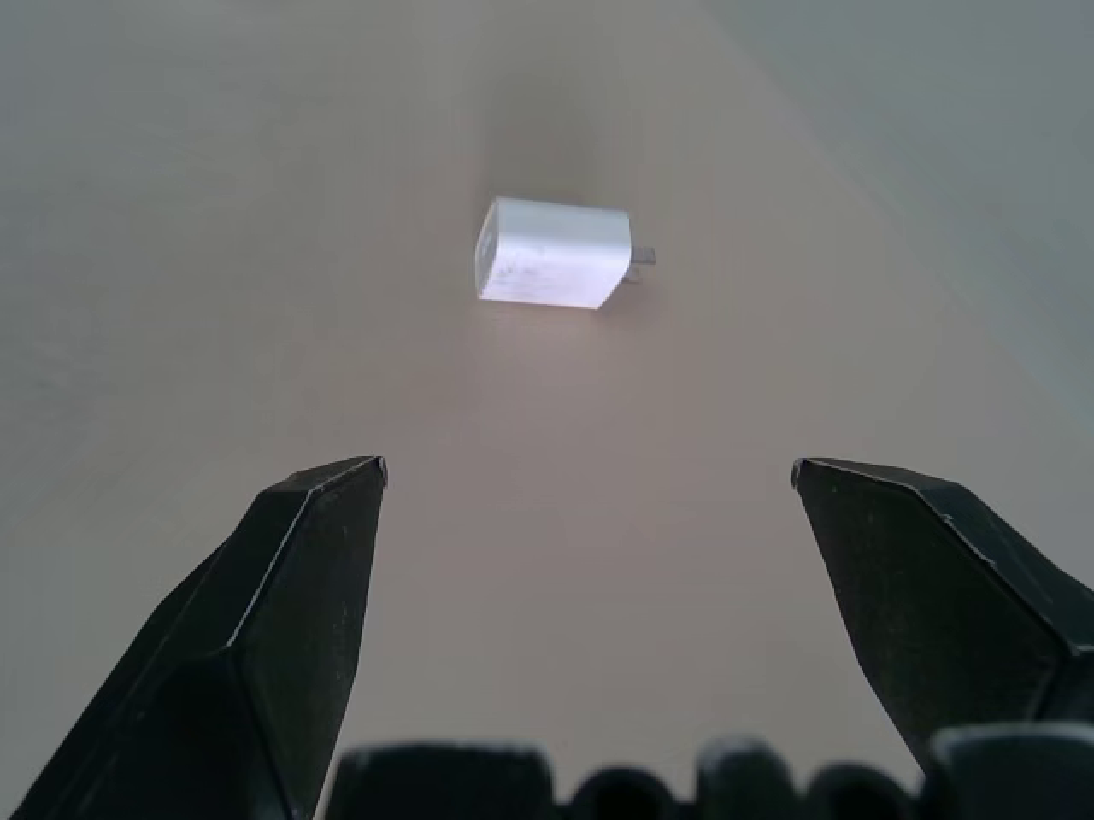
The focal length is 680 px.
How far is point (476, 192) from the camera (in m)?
0.264
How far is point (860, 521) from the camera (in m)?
0.086
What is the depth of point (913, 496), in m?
0.076
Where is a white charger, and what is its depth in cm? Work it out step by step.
Pixel: (541, 251)
Endpoints: (561, 304), (570, 205)
Size in the image = √((570 - 561)² + (304 - 205)²) = 99 px
Physical size ≈ 3.6 cm
Depth = focal length × physical size / size in the image = 680 × 3.6 / 99 = 24.7 cm
